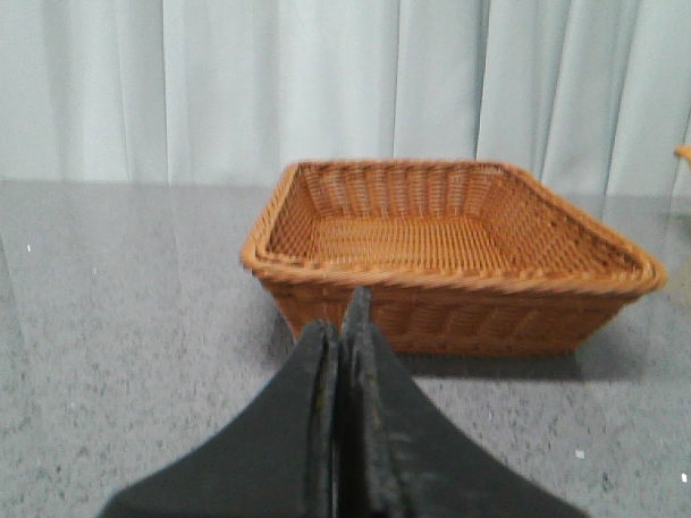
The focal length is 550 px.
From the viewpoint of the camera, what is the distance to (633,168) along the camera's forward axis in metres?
0.781

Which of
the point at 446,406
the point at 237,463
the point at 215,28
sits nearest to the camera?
the point at 237,463

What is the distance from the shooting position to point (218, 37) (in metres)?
0.720

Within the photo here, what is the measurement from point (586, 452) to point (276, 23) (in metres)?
0.630

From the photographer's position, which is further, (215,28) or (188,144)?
(188,144)

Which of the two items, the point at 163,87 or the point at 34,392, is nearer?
the point at 34,392

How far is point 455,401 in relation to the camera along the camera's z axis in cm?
30.4

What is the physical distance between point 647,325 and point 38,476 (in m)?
0.380

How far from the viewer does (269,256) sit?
1.042ft

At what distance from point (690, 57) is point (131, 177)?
0.774 metres

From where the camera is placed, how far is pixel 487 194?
594 millimetres

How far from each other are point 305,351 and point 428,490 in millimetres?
47

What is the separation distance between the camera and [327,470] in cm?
7.9

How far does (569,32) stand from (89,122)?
0.654 m

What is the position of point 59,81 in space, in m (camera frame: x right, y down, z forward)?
(-0.385, -0.240, 0.747)

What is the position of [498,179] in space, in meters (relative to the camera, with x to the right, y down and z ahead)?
(0.162, -0.084, 0.585)

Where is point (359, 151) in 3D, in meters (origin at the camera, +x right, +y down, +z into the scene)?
(0.019, -0.151, 0.772)

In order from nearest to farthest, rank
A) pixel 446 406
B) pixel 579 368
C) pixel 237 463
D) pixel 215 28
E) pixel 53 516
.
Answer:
pixel 237 463
pixel 53 516
pixel 446 406
pixel 579 368
pixel 215 28

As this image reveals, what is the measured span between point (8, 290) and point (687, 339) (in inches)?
19.36

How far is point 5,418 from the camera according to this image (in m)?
0.283

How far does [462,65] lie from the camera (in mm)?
727

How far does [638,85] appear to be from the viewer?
738 millimetres

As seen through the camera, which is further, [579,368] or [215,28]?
[215,28]
